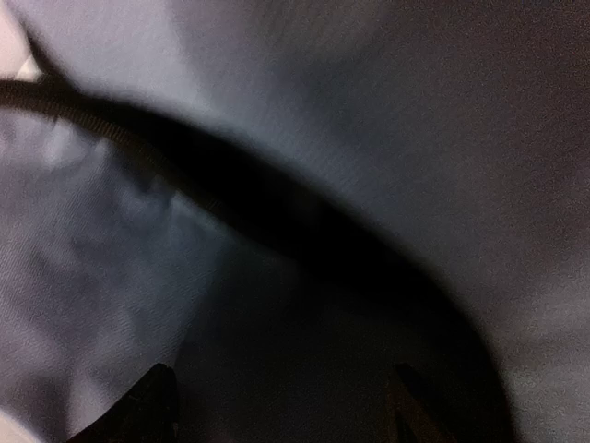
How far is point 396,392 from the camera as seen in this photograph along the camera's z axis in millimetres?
91
